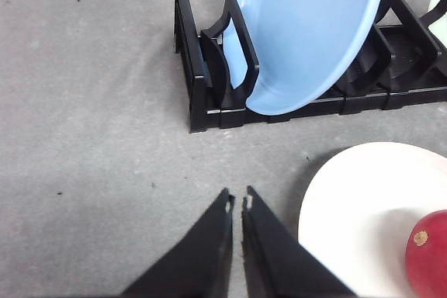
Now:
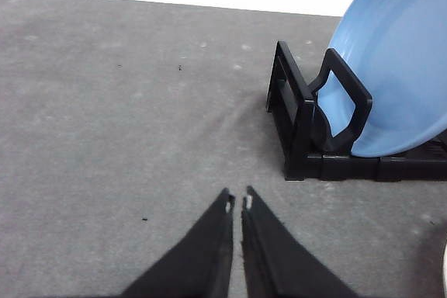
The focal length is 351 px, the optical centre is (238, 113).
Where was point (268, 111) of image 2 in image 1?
[176, 52]
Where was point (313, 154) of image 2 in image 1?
[212, 110]
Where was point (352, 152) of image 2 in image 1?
[246, 105]
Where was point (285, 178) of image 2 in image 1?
[189, 132]
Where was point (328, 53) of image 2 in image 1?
out of view
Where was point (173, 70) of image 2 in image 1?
[71, 2]
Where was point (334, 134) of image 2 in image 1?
[233, 84]
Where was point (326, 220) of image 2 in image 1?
[222, 168]
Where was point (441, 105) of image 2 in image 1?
[314, 75]
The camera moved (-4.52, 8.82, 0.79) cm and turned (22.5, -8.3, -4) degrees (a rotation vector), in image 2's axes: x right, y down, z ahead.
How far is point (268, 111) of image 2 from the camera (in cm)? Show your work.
Match in image 1: (176, 52)
Lens distortion: small
Without the rotation = (176, 52) rotated by (-22.5, 8.3, 4) degrees = (227, 189)
Parallax in y = 189 - 111 = 78 px
Pixels from centre = 189 - 113 = 76 px
Depth = (focal length * move down - pixels from centre * move ahead) / parallax = (351 * 8.82 - 76 * 0.79) / 78 = (3095.82 - 60.04) / 78 = 3035.78 / 78 = 38.9 cm
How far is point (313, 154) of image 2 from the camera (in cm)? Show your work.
Match in image 1: (212, 110)
Lens distortion: small
Without the rotation = (212, 110) rotated by (-22.5, 8.3, 4) degrees = (259, 255)
Parallax in y = 255 - 154 = 101 px
Pixels from centre = 255 - 113 = 142 px
Depth = (focal length * move down - pixels from centre * move ahead) / parallax = (351 * 8.82 - 142 * 0.79) / 101 = (3095.82 - 112.18) / 101 = 2983.64 / 101 = 29.5 cm
